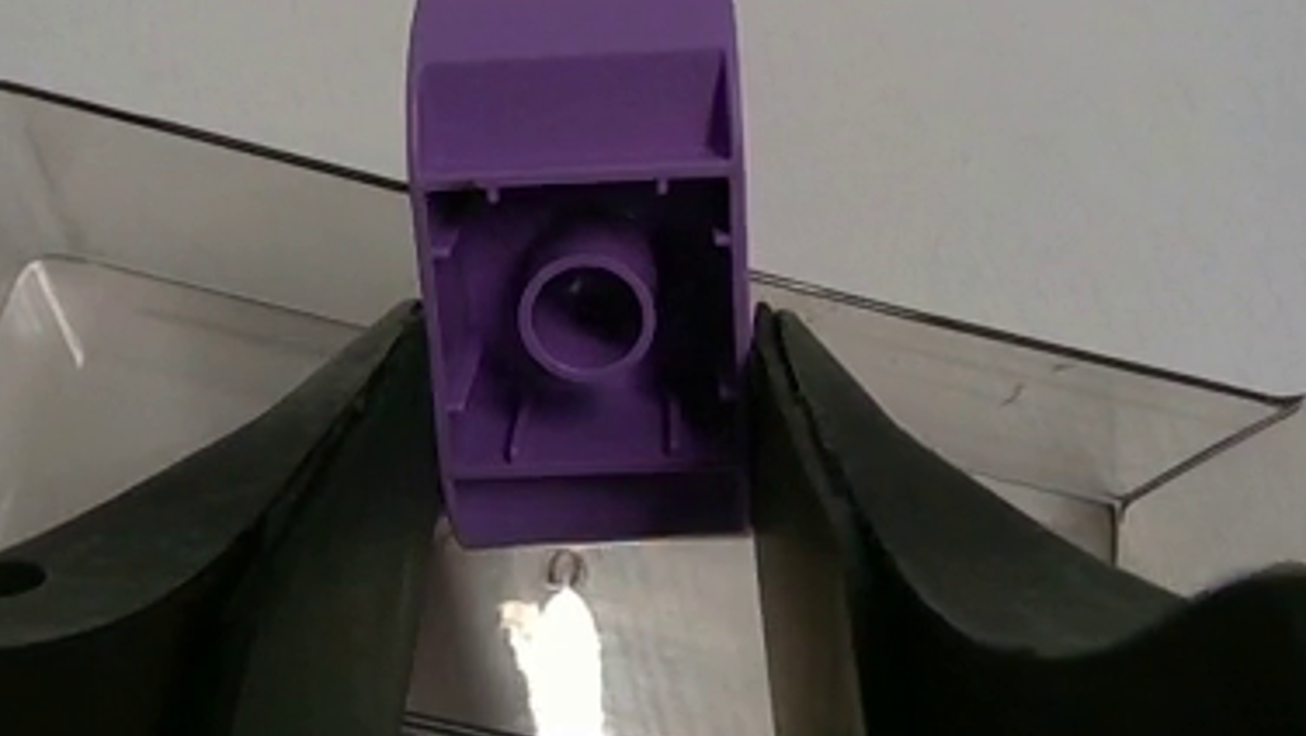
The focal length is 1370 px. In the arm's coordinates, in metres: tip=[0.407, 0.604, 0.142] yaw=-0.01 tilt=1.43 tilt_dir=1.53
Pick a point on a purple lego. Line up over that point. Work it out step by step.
Purple lego: pixel (571, 102)
Going straight down, the gripper lands at: (596, 341)
Offset right in the image ≈ -0.008 m
Offset up in the image ≈ 0.010 m
Image right, in the arm's axes = (cos(yaw), sin(yaw)) = (cos(-0.01), sin(-0.01)) = (1.000, -0.010)
Image up, in the arm's axes = (-sin(yaw), cos(yaw)) = (0.010, 1.000)
Move = offset right · image right + offset up · image up = -0.008 · (1.000, -0.010) + 0.010 · (0.010, 1.000) = (-0.008, 0.010) m
Goal = tip + move = (0.407, 0.604) + (-0.008, 0.010) = (0.399, 0.614) m
Length of the move = √((-0.008)² + 0.010²) = 0.013 m
Lined up already (within 0.02 m)? 0.013 < 0.02, so yes
